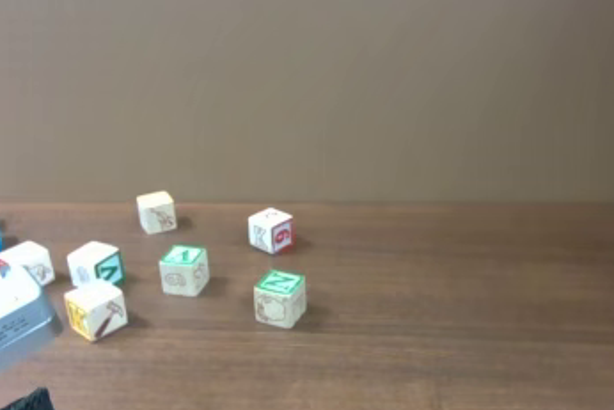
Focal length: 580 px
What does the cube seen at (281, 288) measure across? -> Best guess: 3.8 centimetres.
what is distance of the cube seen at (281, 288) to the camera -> Its depth is about 42.5 centimetres.
